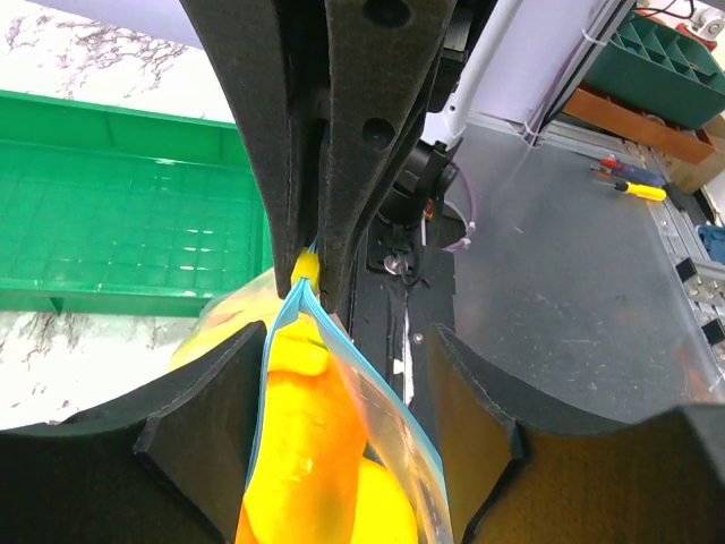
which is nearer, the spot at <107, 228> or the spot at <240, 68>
spot at <240, 68>
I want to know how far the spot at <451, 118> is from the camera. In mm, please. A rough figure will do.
431
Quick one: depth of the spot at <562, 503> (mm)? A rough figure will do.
54
